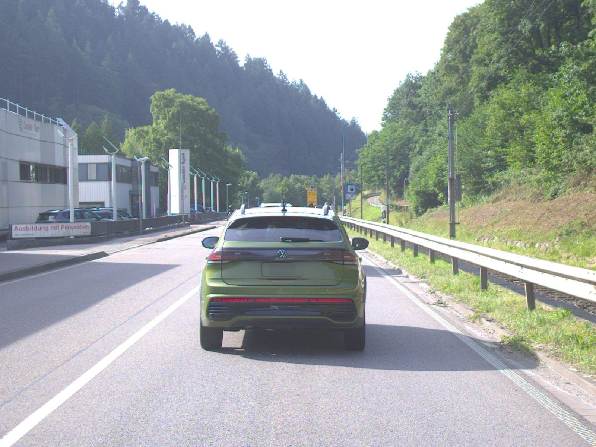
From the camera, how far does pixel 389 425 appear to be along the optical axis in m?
8.91

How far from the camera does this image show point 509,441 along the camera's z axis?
328 inches

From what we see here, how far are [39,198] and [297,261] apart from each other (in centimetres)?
6602

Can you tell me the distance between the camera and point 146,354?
13.0 m

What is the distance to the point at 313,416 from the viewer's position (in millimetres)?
9248

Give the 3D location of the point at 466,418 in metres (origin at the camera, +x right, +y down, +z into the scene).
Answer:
(1.20, 1.38, 9.10)

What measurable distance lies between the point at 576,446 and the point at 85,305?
39.1 ft

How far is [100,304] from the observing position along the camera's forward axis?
63.4ft

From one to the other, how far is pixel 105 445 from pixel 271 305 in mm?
4357

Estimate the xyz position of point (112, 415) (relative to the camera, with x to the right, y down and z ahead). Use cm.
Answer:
(-134, 138, 927)

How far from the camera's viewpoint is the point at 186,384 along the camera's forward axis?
1088 centimetres

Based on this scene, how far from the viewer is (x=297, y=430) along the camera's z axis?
8.72 meters

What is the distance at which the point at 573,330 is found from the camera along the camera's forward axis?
13.9 meters

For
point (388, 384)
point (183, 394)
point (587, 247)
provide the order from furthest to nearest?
point (587, 247) → point (388, 384) → point (183, 394)

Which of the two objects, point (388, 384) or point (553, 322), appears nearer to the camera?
point (388, 384)

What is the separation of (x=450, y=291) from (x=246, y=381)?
33.6 feet

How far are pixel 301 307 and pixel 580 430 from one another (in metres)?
3.95

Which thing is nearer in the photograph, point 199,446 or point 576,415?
point 199,446

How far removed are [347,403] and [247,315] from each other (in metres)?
2.52

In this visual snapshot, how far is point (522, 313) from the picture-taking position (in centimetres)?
1637

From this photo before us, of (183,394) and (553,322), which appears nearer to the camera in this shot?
(183,394)

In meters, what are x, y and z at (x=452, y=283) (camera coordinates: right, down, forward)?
(2.73, 1.06, 22.62)

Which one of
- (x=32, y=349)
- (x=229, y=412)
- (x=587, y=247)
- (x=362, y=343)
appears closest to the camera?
(x=229, y=412)
